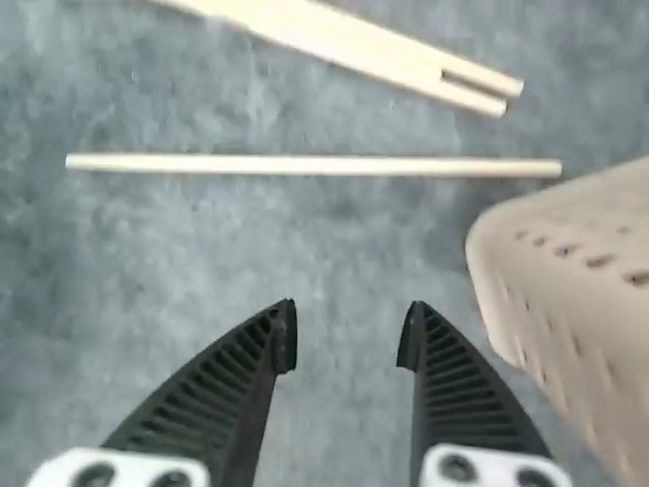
The camera is separated from the grey mat seen at column 153, row 285 by 20 cm.
The single chopstick seen at column 305, row 165 has a depth from the camera of 19 cm.
In camera coordinates, the spot at column 98, row 208 has a depth of 19 cm.
The depth of the spot at column 181, row 164 is 19 cm.
From the lens, the spot at column 199, row 20 is about 18 cm away.
Measured from the camera, the spot at column 278, row 156 is 19 cm away.
The distance of the grey mat seen at column 153, row 285 from the single chopstick seen at column 305, row 165 is about 9 cm.
